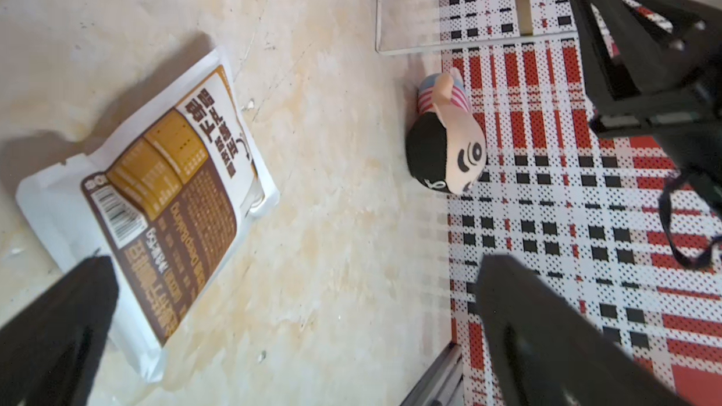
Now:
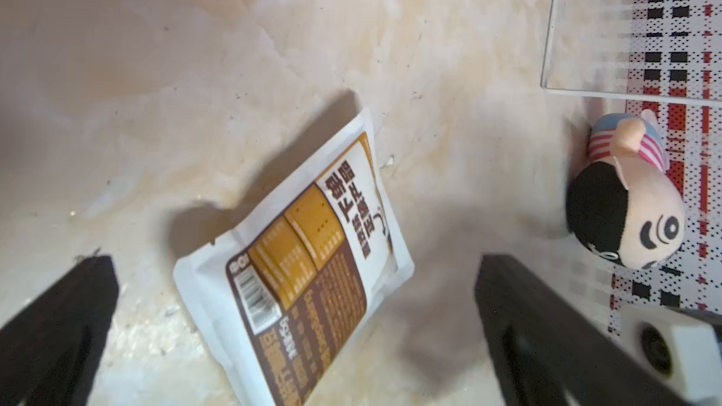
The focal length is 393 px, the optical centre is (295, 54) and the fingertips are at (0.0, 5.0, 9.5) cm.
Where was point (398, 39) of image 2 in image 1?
out of view
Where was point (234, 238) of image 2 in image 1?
[88, 161]
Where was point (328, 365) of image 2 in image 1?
[203, 283]
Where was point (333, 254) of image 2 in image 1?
[198, 170]
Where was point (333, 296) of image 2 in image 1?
[201, 210]
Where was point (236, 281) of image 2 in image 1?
[94, 197]
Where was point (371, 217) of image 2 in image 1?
[234, 140]
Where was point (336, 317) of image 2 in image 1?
[206, 232]
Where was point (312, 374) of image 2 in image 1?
[186, 288]
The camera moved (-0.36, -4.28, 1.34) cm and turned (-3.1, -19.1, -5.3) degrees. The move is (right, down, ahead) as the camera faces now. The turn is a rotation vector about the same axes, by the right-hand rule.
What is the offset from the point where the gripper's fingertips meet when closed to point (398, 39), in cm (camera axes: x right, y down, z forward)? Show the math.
Match in image 1: out of view, so can't triangulate
Depth by eye: about 24.2 cm
Right of the camera = (x - centre x) * depth / focal length = (398 - 295) * 24.2 / 393 = 6.3 cm
Down from the camera = (y - centre y) * depth / focal length = (39 - 54) * 24.2 / 393 = -0.9 cm
Offset = (right, down, depth) - fingertips = (6.3, -0.9, 24.2) - (0.0, 5.0, 9.5) = (6.3, -5.9, 14.7) cm
Is that point where the fingertips would close? no
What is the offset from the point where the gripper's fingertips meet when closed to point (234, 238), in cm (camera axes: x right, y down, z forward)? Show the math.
Match in image 1: (88, 161)
Lens distortion: small
Corrected for the turn = (88, 161) rotated by (3.1, 19.1, 5.3) degrees = (230, 117)
Disparity in y = 117 - 238 = -121 px
Pixels from centre = 117 - 54 = 63 px
Depth = (focal length * move down - pixels from centre * move ahead) / disparity = (393 * (-4.28) - 63 * 1.34) / (-121) = (-1682.04 - 84.42) / (-121) = -1766.46 / (-121) = 14.6 cm
Right of the camera: about -2.3 cm
Down from the camera: about 6.4 cm
Offset = (right, down, depth) - fingertips = (-2.3, 6.4, 14.6) - (0.0, 5.0, 9.5) = (-2.3, 1.4, 5.1) cm
Is that point where the fingertips would close? no
